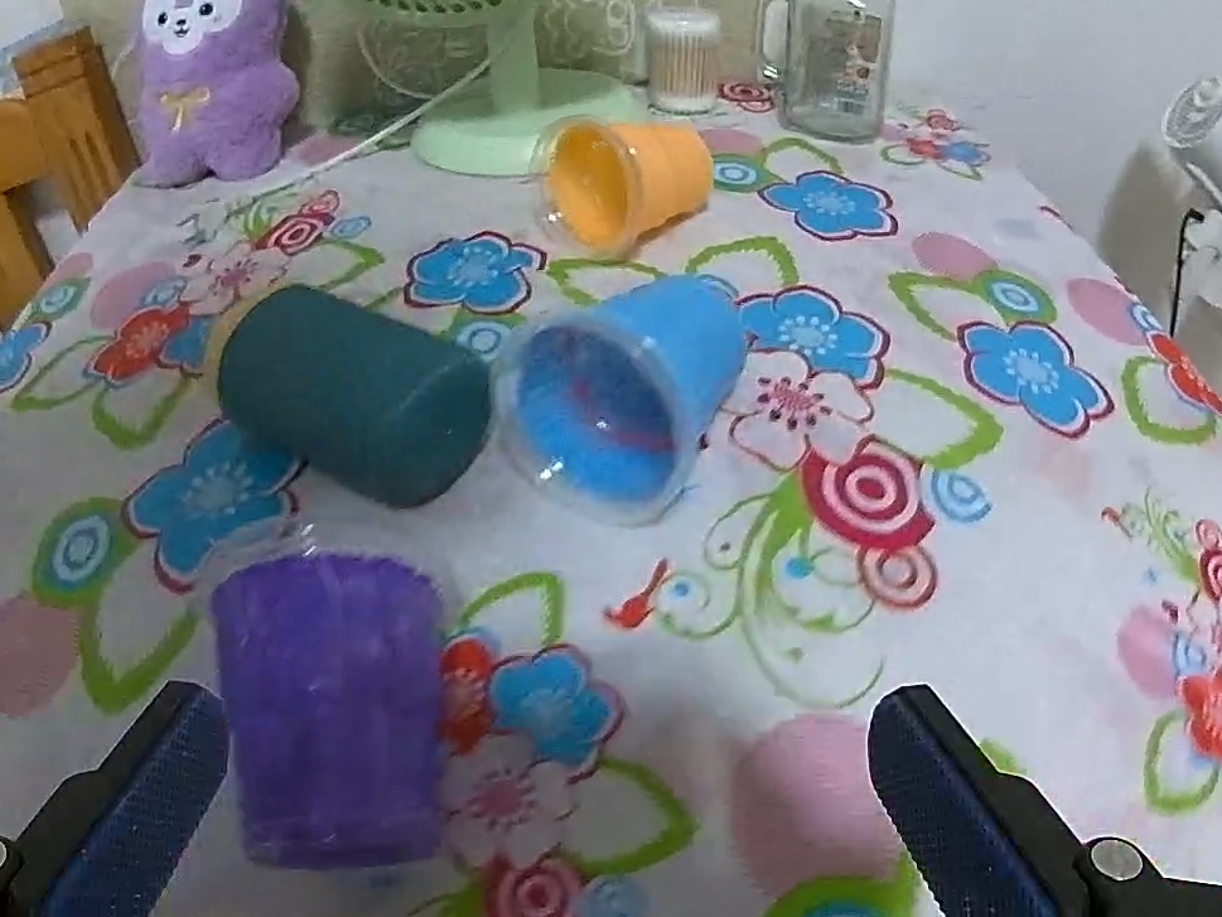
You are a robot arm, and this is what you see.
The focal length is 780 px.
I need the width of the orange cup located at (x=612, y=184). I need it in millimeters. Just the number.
92
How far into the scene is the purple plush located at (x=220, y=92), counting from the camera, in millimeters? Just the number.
490
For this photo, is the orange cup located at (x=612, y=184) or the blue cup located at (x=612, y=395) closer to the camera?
blue cup
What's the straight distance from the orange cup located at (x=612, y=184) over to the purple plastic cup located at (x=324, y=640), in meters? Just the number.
0.305
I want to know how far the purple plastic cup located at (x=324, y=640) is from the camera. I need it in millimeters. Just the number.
179
